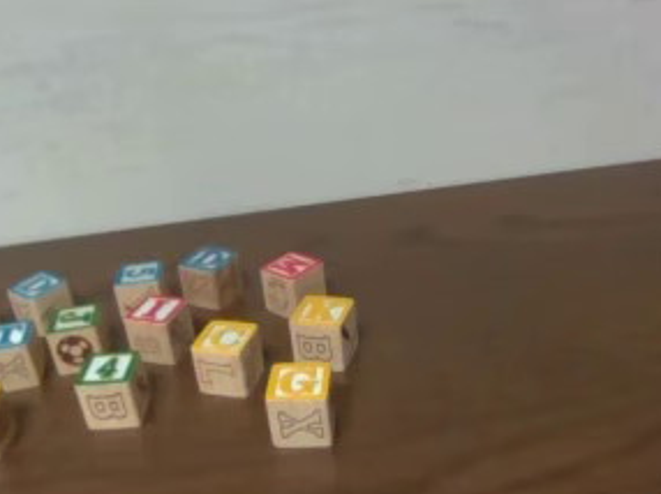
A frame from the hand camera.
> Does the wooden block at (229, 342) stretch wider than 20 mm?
yes
